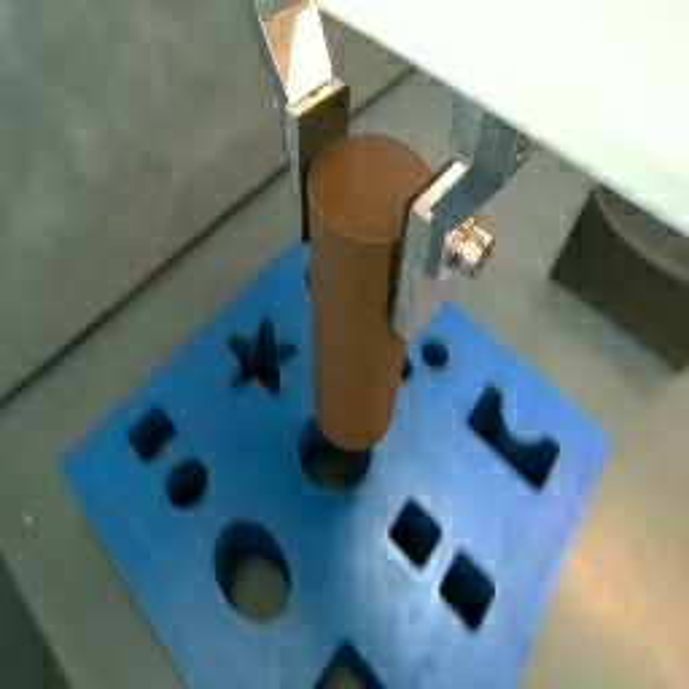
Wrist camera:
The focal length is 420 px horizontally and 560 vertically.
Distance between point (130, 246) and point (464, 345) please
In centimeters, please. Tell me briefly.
About 26.9 cm apart.

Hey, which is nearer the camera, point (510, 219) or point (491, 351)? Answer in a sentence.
Point (491, 351) is nearer the lens.

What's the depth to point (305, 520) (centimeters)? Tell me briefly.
22.2 cm.

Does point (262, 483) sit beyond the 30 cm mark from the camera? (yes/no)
No.

